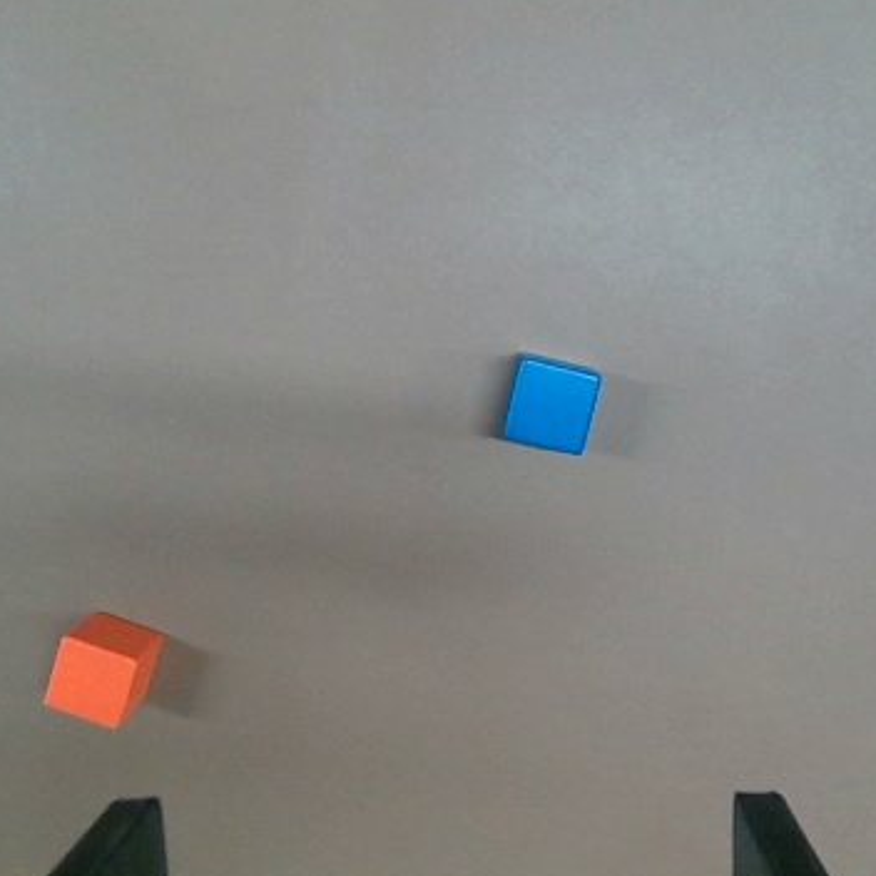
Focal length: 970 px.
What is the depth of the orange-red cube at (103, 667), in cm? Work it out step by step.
Actual size ~ 6.6 cm
Opposite edges: (87, 717), (120, 618)
Apparent size = sqrt((120 - 87)**2 + (717 - 618)**2) = 104 px
Depth = focal length * actual size / apparent size = 970 * 6.6 / 104 = 61.6 cm
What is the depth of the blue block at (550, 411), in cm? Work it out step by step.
Actual size ~ 5.0 cm
Opposite edges: (542, 446), (562, 364)
Apparent size = sqrt((562 - 542)**2 + (446 - 364)**2) = 84 px
Depth = focal length * actual size / apparent size = 970 * 5.0 / 84 = 57.7 cm
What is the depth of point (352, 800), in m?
0.67
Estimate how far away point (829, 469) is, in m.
0.62
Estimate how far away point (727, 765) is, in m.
0.66
